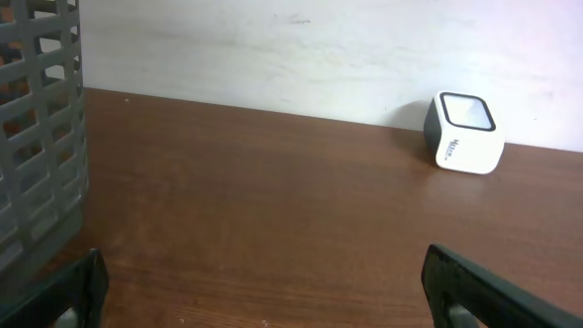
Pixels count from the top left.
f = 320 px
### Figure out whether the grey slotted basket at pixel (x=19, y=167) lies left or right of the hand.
Looks like left.

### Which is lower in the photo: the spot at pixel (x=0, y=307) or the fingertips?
In the photo, the spot at pixel (x=0, y=307) appears lower than the fingertips.

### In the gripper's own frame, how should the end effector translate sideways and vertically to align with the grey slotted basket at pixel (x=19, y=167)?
The gripper should go 17.3 centimetres to the left and 3.6 centimetres down.

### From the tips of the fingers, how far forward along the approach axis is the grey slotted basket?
That'd be 12.3 centimetres.

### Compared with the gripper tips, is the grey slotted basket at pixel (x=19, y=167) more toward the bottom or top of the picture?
The grey slotted basket at pixel (x=19, y=167) is nearer the top of the picture than the gripper tips.

